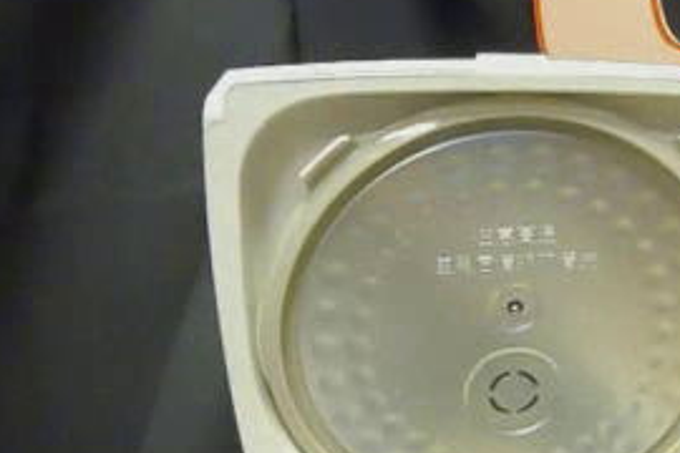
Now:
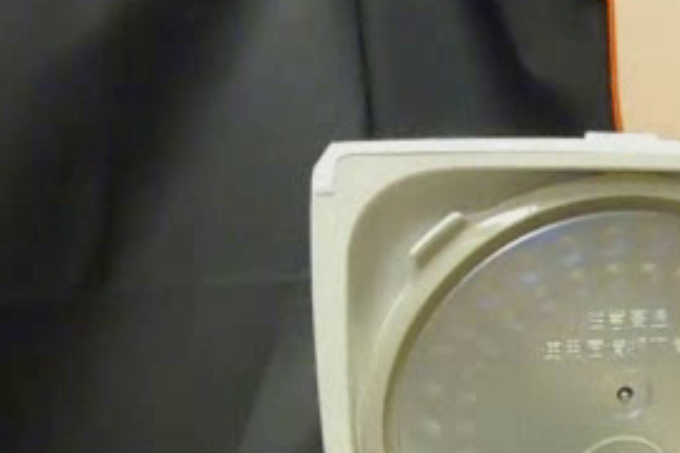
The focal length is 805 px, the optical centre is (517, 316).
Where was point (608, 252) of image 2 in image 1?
[495, 171]
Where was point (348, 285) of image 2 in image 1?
[242, 209]
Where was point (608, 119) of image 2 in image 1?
[526, 31]
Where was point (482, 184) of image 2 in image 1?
[370, 108]
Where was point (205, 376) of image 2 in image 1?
[132, 296]
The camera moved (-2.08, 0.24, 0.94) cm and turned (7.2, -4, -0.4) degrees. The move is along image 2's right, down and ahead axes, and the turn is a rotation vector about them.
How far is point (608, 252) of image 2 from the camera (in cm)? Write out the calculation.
Same point in image 1: (495, 171)
Lens distortion: too large to triangulate
Estimated depth ≈ 30.3 cm
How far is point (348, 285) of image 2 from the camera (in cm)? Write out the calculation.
Same point in image 1: (242, 209)
Lens distortion: too large to triangulate
Estimated depth ≈ 29.2 cm
